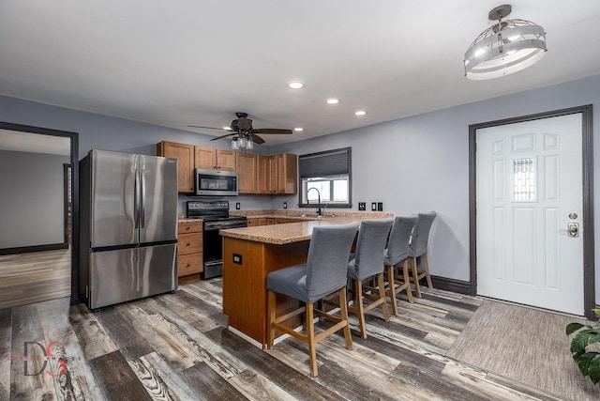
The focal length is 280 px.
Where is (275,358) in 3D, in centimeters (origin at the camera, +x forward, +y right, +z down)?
(211, -18, 117)

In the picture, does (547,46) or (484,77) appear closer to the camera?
(484,77)

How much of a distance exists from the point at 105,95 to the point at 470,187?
14.1 ft

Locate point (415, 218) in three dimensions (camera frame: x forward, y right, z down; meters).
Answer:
(2.93, 1.19, 0.18)

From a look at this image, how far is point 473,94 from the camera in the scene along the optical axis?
10.5 ft

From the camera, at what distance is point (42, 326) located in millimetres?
2684

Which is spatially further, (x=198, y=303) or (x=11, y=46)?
(x=198, y=303)

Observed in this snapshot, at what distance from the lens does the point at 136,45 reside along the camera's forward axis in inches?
83.6

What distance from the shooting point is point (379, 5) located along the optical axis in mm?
1701

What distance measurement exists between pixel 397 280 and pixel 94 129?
4439mm

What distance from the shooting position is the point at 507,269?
3283 millimetres

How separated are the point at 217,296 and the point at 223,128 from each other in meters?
2.52

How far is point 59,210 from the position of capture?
22.2 ft

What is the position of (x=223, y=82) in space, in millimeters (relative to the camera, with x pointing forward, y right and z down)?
(2785, -747, -1155)

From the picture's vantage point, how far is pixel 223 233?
8.04 feet

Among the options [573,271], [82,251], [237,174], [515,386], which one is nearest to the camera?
[515,386]

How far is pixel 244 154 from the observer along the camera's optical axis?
17.2 ft

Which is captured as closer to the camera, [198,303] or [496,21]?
[496,21]

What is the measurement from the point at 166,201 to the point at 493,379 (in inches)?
142

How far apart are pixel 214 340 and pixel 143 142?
3164 millimetres

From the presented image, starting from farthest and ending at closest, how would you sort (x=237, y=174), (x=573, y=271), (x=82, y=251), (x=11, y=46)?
(x=237, y=174) → (x=82, y=251) → (x=573, y=271) → (x=11, y=46)

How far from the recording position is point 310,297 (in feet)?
6.39

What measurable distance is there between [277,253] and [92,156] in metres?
2.34
